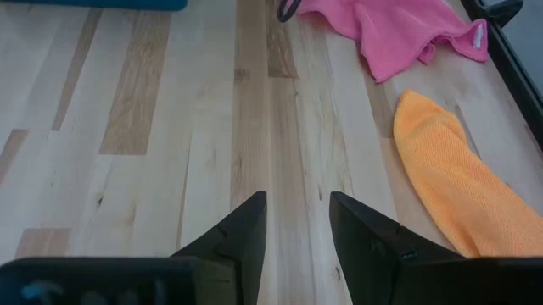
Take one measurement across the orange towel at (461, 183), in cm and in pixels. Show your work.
Actual size ≈ 7.5 cm
Opposite edges: (429, 211), (485, 164)
Size in the image = √((485 − 429)² + (211 − 164)²) = 73 px
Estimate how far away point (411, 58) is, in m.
0.391
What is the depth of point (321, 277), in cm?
25.3
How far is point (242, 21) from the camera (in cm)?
39.5
